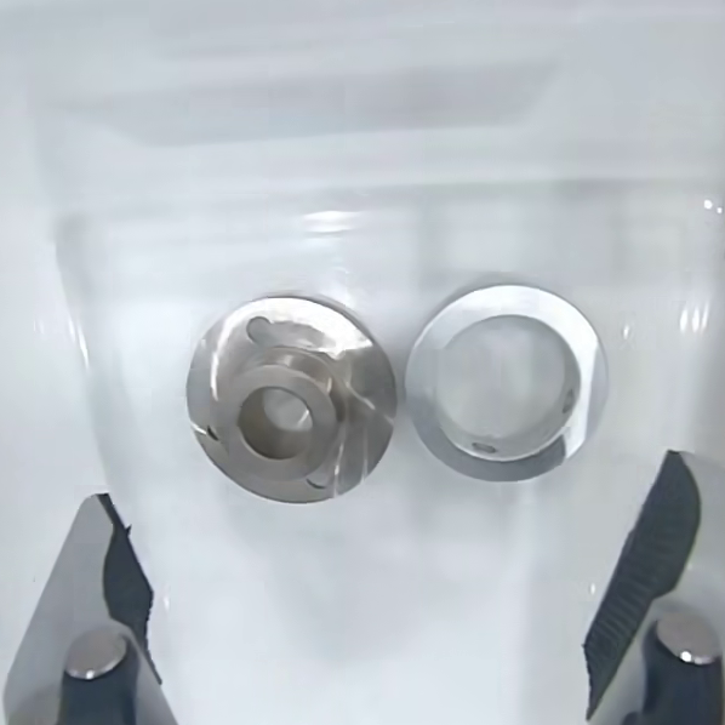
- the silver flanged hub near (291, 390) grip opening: 2.2 in
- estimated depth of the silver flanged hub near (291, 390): 6.1 in
